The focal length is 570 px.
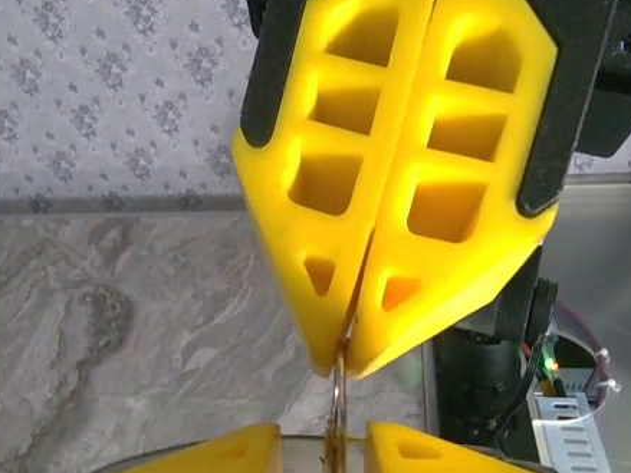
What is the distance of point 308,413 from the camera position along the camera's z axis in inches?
18.17

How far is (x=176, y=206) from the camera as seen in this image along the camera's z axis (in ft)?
2.632

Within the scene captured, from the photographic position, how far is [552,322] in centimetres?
51.1

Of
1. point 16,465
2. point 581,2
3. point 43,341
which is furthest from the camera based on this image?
point 43,341

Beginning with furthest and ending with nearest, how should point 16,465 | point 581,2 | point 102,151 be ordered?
point 102,151 > point 16,465 > point 581,2

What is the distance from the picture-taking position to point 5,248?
2.263 feet

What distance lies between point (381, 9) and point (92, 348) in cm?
52.4

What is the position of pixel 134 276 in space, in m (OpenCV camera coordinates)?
(-0.201, 0.045, 0.623)

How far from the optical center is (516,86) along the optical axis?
3.34 inches

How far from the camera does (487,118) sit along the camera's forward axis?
0.086 meters

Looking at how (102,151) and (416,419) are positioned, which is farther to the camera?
(102,151)

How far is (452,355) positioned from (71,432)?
12.62 inches

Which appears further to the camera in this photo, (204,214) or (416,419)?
(204,214)

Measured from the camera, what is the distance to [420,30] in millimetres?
87

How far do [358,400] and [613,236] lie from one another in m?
0.346

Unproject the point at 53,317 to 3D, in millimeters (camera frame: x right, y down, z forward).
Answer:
(-272, 84, 581)

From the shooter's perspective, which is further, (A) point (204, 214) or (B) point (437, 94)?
(A) point (204, 214)

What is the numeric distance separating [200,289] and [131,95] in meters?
0.284

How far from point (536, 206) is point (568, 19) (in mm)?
29

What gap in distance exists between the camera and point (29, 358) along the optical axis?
537 mm

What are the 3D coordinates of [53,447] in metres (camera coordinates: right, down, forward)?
(-0.215, 0.173, 0.455)

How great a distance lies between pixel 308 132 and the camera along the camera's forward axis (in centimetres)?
8.8

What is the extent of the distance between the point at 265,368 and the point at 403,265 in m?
0.438
